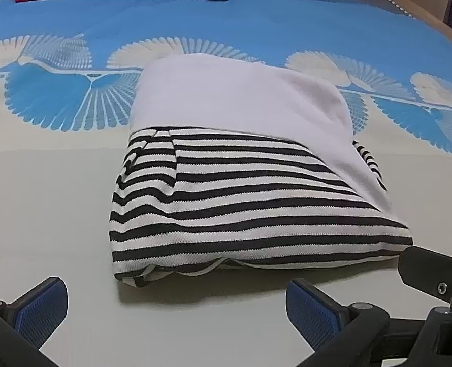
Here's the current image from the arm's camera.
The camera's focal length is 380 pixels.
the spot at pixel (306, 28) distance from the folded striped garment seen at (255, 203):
67.4 cm
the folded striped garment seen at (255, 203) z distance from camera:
28.7 cm
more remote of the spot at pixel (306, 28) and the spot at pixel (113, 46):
the spot at pixel (306, 28)
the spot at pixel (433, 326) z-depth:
7.9 cm
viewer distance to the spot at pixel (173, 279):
29.1 cm
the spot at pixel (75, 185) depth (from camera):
34.9 cm
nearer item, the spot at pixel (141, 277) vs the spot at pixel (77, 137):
the spot at pixel (141, 277)
